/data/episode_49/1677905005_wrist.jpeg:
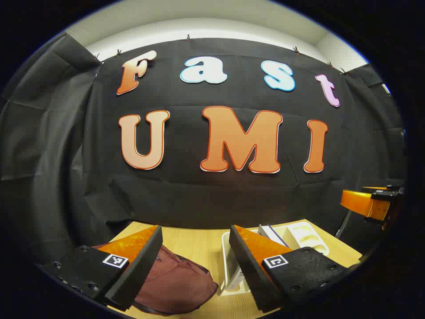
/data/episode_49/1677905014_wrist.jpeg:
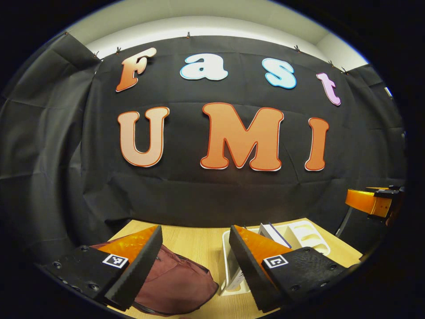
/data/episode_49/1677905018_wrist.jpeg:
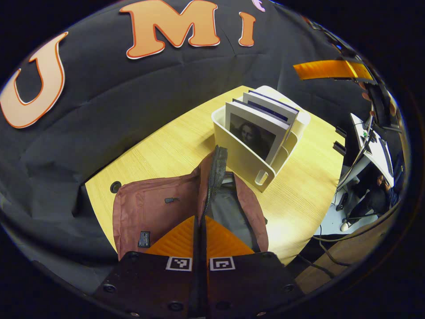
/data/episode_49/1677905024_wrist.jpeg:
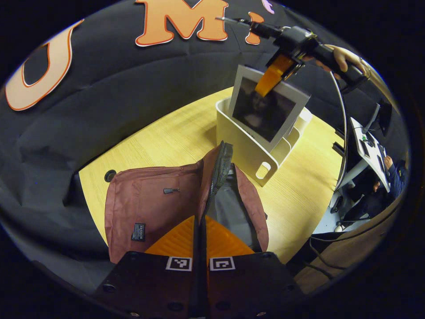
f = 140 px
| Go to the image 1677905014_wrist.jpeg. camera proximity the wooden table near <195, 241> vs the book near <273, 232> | book |
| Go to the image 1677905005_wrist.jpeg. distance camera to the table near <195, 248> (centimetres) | 54.7 |
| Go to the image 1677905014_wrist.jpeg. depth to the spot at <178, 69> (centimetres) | 61.6 |
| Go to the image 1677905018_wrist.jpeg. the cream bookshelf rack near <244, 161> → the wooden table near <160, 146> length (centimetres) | 35.1 |
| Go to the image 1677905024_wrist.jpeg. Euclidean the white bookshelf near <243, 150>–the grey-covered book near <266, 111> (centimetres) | 14.7 |
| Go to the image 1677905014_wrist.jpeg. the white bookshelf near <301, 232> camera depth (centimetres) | 40.8 |
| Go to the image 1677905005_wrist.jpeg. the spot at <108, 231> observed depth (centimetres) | 55.2 |
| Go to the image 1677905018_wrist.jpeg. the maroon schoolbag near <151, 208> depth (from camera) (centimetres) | 31.2 |
